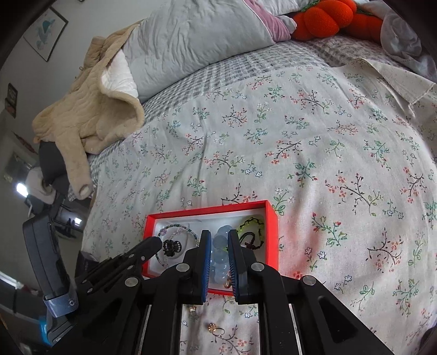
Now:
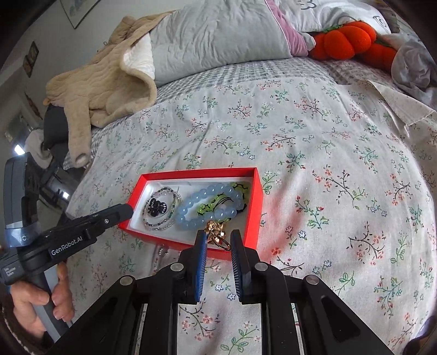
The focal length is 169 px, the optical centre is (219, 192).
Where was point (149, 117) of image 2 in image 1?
[141, 139]
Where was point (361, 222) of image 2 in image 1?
[378, 230]
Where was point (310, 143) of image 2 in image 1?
[318, 147]
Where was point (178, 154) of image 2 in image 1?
[180, 179]
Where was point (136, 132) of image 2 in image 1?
[132, 156]
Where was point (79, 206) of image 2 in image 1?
[94, 243]
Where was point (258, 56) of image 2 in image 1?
[240, 50]
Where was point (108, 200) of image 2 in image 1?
[120, 235]
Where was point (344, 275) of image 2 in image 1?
[364, 288]
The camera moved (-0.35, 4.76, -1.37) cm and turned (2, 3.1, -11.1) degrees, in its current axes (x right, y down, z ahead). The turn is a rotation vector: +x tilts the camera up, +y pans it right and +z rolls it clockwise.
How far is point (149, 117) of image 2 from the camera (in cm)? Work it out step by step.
Match in image 1: (141, 139)
Lens distortion: too large to triangulate
Depth ≈ 45.3 cm
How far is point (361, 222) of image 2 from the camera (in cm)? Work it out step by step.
Match in image 1: (378, 230)
Lens distortion: too large to triangulate
Depth ≈ 14.8 cm
